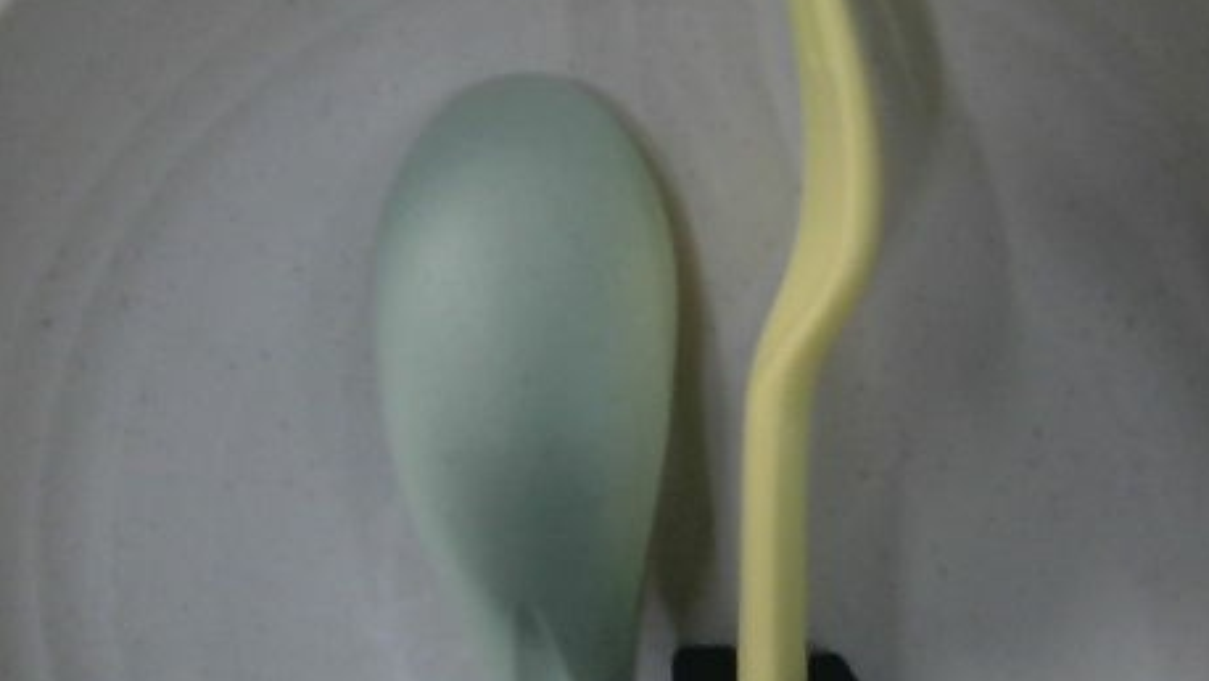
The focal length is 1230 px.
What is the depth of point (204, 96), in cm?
14.6
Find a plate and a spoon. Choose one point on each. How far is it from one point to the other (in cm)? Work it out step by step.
Plate: pixel (1202, 447), depth ~ 14.7 cm
Spoon: pixel (529, 339), depth ~ 14.6 cm
Offset across the image ~ 8.2 cm
Depth offset = 14.7 - 14.6 = 0.1 cm
Total distance = sqrt(offset across the image**2 + depth offset**2) = sqrt(8.2**2 + 0.1**2) = 8.2 cm
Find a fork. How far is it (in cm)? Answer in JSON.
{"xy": [803, 315], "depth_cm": 14.6}
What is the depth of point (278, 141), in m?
0.150
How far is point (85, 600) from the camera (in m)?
0.157
